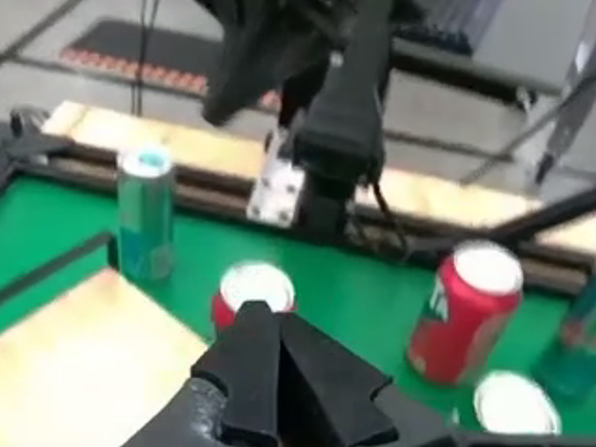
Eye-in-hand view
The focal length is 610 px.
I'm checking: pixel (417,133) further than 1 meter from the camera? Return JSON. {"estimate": true}
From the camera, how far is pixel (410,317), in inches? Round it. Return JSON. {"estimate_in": 24}
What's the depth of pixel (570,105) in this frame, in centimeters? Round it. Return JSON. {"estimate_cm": 230}
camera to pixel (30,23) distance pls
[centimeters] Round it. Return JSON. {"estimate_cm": 284}
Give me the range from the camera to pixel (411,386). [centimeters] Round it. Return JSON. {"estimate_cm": 56}
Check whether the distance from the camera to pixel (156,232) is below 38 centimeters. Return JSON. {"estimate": false}
